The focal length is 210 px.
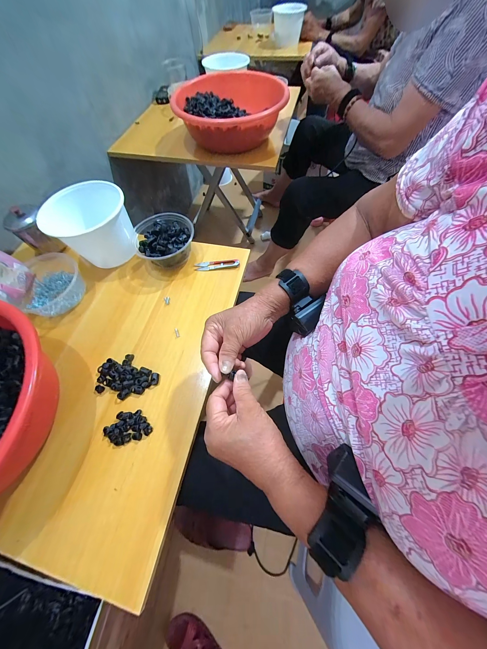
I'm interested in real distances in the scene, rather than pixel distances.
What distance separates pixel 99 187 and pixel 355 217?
0.504 meters

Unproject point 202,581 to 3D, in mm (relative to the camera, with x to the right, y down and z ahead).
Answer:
(-120, 750, 623)

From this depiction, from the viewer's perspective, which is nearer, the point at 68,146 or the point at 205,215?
the point at 68,146

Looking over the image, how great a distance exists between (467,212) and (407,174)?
0.109m

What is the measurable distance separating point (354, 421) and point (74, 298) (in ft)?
1.776

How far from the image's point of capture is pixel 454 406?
5.10 inches

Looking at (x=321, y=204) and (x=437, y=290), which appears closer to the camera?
(x=437, y=290)

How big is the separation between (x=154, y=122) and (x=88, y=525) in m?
1.144

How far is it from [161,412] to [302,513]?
0.251 m

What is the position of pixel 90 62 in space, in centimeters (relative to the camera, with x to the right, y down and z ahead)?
(-49.4, -85.0, 69.3)

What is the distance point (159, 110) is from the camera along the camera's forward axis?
82.9cm

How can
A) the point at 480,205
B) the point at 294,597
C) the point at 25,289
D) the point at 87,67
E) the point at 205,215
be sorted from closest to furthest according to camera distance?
the point at 480,205
the point at 25,289
the point at 294,597
the point at 87,67
the point at 205,215

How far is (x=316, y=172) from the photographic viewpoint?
3.587 ft

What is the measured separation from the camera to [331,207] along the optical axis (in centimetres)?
74.8

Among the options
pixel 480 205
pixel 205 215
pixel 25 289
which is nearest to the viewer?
pixel 480 205

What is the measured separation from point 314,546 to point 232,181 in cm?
168.4

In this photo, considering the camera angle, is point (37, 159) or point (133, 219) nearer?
point (37, 159)

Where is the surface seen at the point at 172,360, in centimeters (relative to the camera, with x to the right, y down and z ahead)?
(-13.0, 6.6, 39.1)

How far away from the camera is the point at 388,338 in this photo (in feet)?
0.592

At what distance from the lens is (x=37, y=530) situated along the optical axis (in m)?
0.297

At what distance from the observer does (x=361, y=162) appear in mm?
721

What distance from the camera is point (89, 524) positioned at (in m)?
0.298

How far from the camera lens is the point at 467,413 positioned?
0.407 ft
